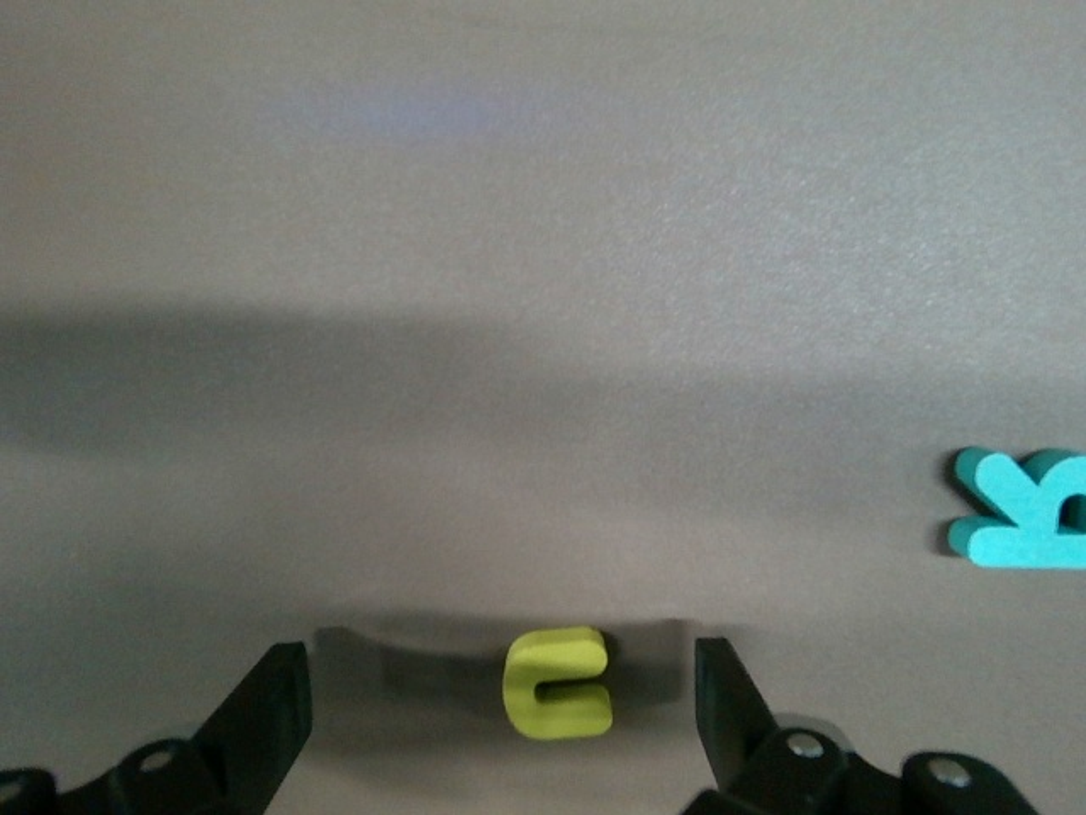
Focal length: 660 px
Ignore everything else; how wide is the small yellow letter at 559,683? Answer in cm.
2.4 centimeters.
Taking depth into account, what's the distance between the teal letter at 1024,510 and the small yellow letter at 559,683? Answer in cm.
11.0 centimeters.
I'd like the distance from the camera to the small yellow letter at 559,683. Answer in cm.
15.4 centimeters.
